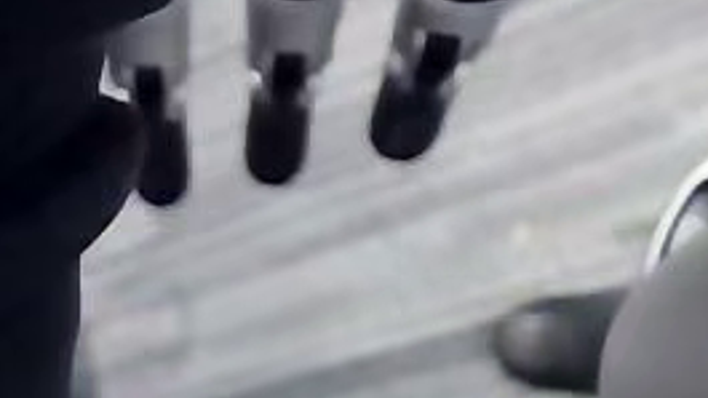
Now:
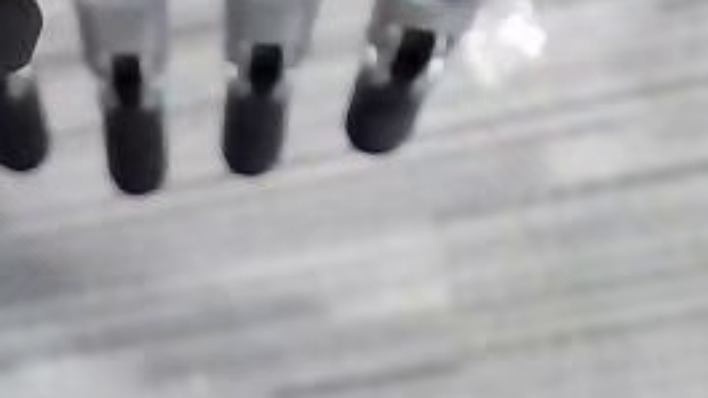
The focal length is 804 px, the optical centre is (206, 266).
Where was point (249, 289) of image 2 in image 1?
[567, 124]
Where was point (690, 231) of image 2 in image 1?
out of view
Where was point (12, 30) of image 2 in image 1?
on the gripper
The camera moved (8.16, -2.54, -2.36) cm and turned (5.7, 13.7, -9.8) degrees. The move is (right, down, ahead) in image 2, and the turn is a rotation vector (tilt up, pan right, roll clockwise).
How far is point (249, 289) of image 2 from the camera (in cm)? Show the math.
Match in image 1: (567, 124)
Lens distortion: small
With the camera's turn undone = (567, 124) rotated by (-5.7, -13.7, 9.8) degrees = (364, 255)
Parallax in x = 364 - 249 = 115 px
Pixels from centre = 364 - 206 = 158 px
Depth = (focal length * move right - pixels from centre * move ahead) / parallax = (804 * 8.16 - 158 * (-2.36)) / 115 = (6560.64 - (-372.88)) / 115 = 6933.52 / 115 = 60.3 cm
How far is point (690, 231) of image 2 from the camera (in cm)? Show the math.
Match in image 1: out of view, so can't triangulate
Depth ≈ 55.8 cm
